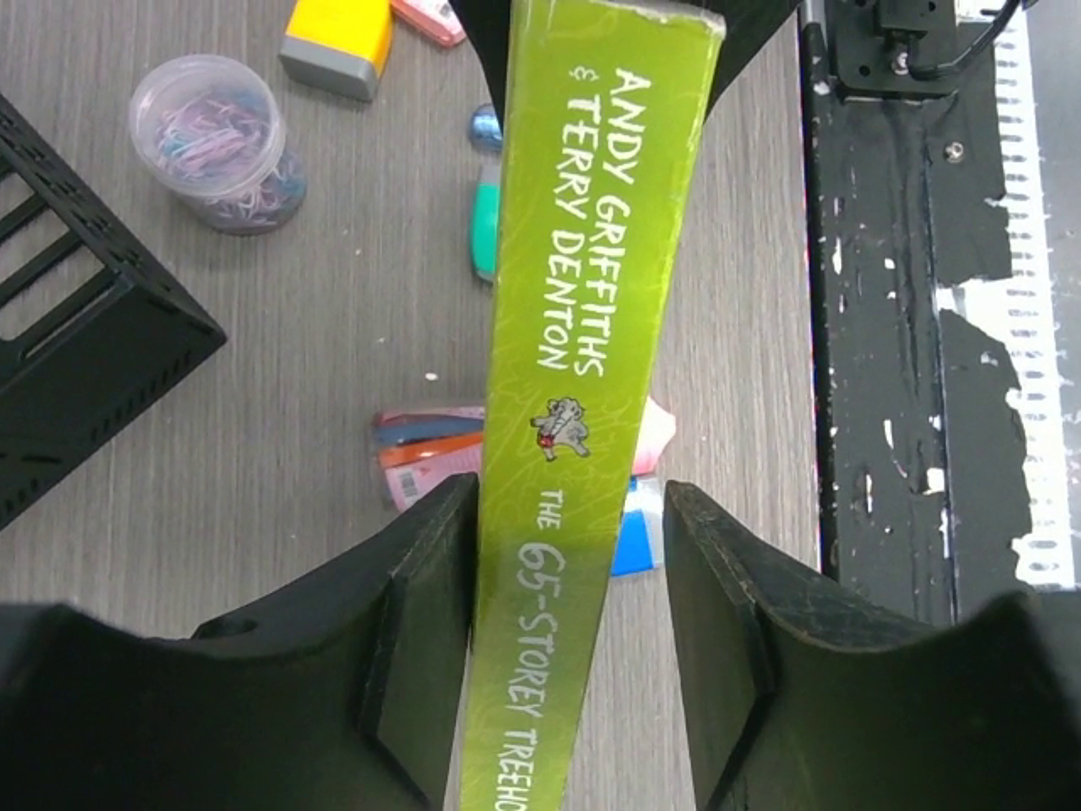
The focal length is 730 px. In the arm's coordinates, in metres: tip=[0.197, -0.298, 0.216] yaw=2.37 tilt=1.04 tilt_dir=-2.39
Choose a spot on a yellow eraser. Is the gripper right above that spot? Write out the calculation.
Yellow eraser: at (335, 32)
Where the gripper would land: (565, 497)
Gap right in the picture ~ -0.099 m
Gap up in the picture ~ 0.225 m
Picture right, in the arm's axes = (cos(yaw), sin(yaw)) = (cos(2.37), sin(2.37)) = (-0.717, 0.697)
Picture up, in the arm's axes = (-sin(yaw), cos(yaw)) = (-0.697, -0.717)
Move = gap right * picture right + gap up * picture up = -0.099 * (-0.717, 0.697) + 0.225 * (-0.697, -0.717) = (-0.086, -0.230) m
Goal = tip + move = (0.197, -0.298) + (-0.086, -0.230) = (0.111, -0.528) m
Distance to move = sqrt((-0.086)**2 + (-0.230)**2) = 0.246 m
Lined up (within 0.02 m)? 0.246 >= 0.02, so no
